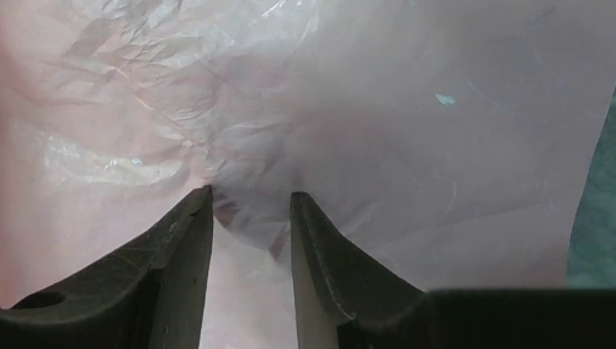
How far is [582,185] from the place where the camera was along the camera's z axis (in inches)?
5.57

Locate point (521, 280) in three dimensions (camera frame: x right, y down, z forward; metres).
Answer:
(0.060, 0.030, 0.158)

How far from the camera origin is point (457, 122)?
0.13 meters

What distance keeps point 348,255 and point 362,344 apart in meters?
0.05

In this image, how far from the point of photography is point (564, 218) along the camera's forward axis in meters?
0.15

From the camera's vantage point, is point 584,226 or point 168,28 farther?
point 584,226

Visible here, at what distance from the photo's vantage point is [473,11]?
11.7 cm

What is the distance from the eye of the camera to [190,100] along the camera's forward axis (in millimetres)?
134

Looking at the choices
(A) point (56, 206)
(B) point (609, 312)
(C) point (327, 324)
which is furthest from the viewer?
(A) point (56, 206)

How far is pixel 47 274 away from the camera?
0.594 feet

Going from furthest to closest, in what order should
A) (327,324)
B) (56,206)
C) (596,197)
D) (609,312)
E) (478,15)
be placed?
(56,206)
(596,197)
(478,15)
(327,324)
(609,312)

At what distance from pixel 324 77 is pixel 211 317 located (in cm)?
9.5

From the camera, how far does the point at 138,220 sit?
16.2 cm

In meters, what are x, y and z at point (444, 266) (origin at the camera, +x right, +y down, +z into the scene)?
(0.038, 0.026, 0.156)

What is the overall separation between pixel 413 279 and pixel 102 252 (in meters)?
0.10

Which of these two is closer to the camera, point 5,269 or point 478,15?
point 478,15

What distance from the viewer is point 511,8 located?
0.12 meters

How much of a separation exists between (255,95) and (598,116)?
82 millimetres

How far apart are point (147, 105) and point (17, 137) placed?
0.153 ft

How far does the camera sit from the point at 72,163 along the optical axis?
6.04 inches

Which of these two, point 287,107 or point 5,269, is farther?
point 5,269

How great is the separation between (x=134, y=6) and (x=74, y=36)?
1.8 cm

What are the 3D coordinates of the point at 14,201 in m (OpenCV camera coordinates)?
(-0.095, 0.009, 0.166)
